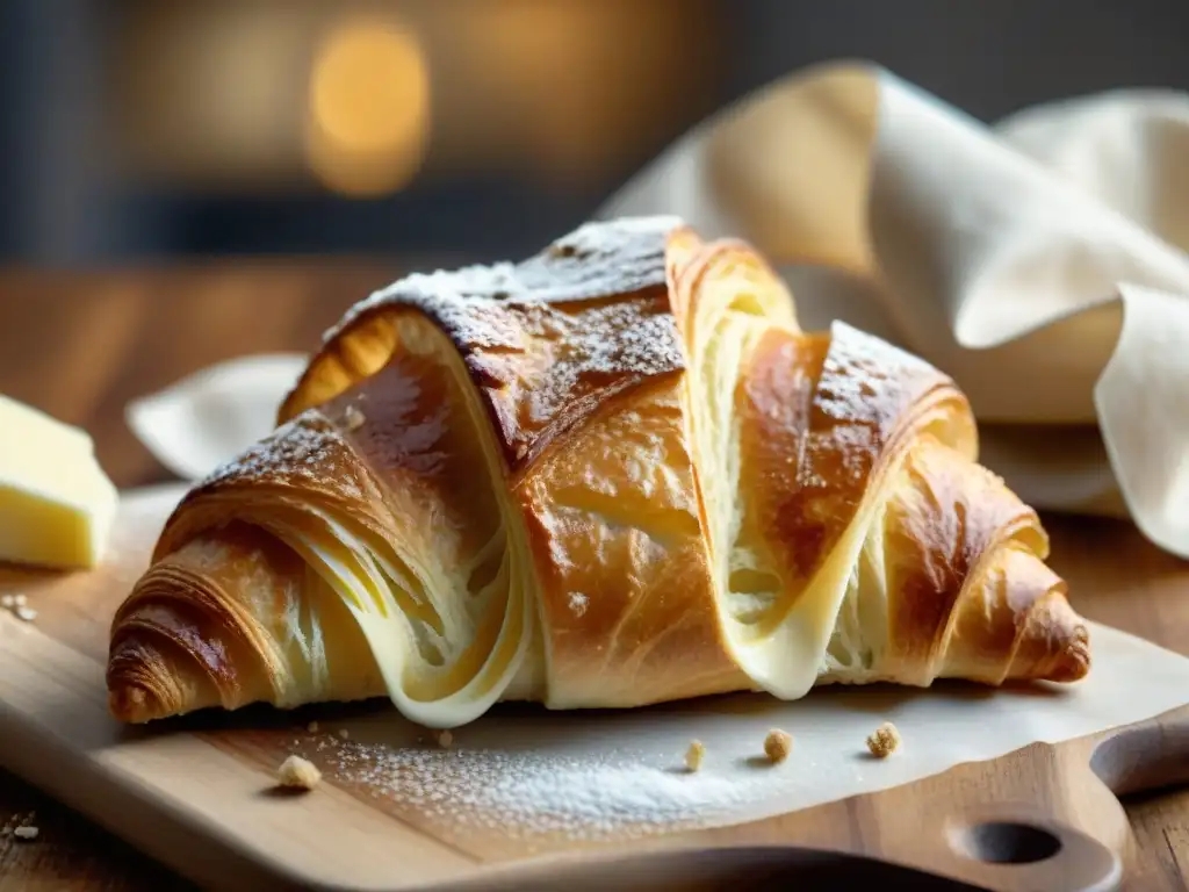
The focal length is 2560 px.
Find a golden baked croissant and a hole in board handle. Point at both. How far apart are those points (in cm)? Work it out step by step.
Golden baked croissant: at (592, 510), depth ≈ 39.5 cm
Hole in board handle: at (1007, 842), depth ≈ 36.1 cm
Gap in the image plane ≈ 7.4 cm
Depth gap = 39.5 − 36.1 = 3.4 cm
Distance = √(gap in the image plane² + depth gap²) = √(7.4² + 3.4²) = 8.1 cm
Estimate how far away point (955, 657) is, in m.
0.405
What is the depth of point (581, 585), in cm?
39.0
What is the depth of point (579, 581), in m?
0.390
